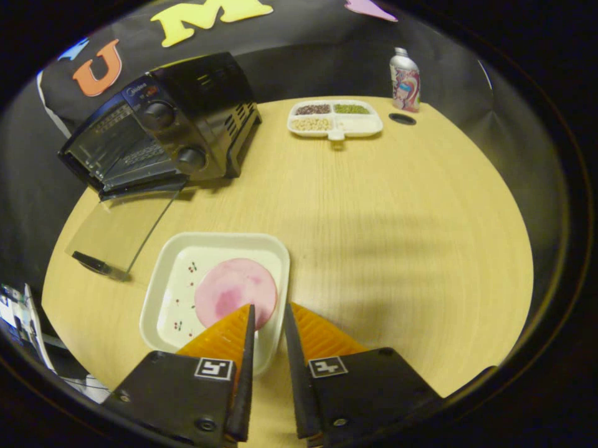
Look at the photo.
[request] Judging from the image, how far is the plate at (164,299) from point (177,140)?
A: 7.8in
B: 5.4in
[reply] A
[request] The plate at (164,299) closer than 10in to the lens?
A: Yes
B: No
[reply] A
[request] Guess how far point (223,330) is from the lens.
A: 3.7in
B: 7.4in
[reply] A
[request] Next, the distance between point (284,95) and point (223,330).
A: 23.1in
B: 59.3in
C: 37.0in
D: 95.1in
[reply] A
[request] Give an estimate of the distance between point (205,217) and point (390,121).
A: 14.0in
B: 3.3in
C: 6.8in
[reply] A
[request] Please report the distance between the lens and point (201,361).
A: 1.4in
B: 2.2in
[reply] B
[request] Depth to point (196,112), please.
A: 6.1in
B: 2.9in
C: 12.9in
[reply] A
